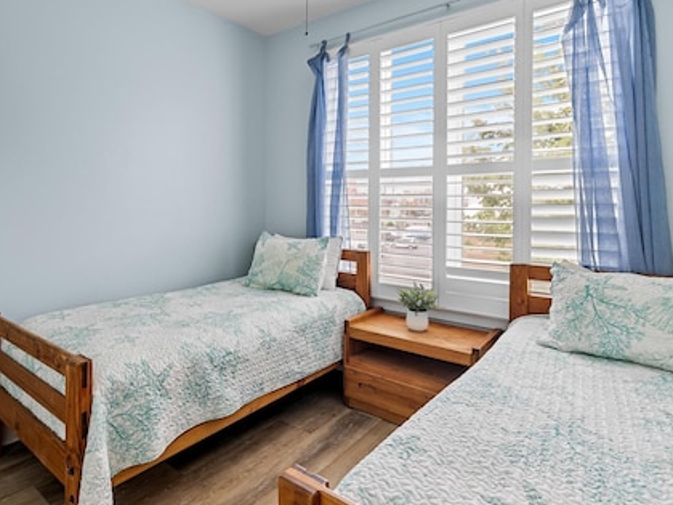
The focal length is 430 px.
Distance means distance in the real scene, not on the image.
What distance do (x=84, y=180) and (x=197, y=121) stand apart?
1007mm

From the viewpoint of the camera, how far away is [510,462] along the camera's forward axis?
1193 mm

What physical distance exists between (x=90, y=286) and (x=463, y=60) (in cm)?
267

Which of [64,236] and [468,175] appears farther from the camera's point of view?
[468,175]

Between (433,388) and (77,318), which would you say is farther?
(433,388)

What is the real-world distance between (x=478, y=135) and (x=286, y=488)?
2.29 meters

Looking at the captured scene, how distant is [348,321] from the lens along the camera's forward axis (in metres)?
2.85

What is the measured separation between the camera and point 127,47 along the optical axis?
2.51 meters

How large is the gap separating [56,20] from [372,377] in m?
2.77

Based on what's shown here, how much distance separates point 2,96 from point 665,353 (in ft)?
10.4

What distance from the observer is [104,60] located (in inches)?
94.4

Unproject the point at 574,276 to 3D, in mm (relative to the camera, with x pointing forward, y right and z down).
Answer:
(2140, 1056, 90)

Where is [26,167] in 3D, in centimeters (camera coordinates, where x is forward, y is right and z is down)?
(209, -168, -46)

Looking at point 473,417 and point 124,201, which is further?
point 124,201

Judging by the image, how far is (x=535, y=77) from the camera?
247 cm

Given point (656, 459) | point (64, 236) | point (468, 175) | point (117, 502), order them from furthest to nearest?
point (468, 175) > point (64, 236) > point (117, 502) > point (656, 459)

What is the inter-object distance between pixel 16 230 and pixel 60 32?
45.2 inches

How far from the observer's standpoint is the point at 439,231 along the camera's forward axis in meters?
2.86

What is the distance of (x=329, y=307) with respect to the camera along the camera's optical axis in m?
2.78

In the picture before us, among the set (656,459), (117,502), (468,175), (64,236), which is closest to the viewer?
(656,459)

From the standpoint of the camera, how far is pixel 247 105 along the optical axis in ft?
11.4

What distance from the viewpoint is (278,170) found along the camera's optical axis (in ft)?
11.9

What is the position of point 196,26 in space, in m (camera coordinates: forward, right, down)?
(2.95, -1.06, -1.70)
